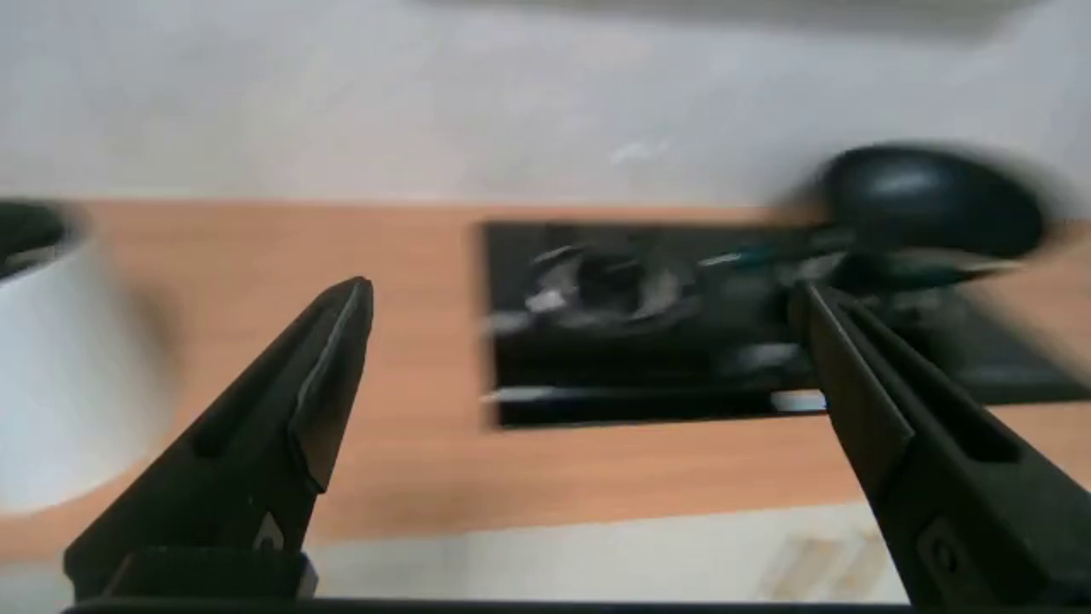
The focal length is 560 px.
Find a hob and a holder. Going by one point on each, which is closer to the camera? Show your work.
Hob: at (733, 333), depth ~ 63.9 cm
Holder: at (41, 376), depth ~ 39.6 cm
Depths: 39.6 < 63.9
Closer: holder
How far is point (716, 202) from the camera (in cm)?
96.8
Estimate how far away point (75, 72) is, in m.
0.725
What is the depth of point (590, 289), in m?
0.667
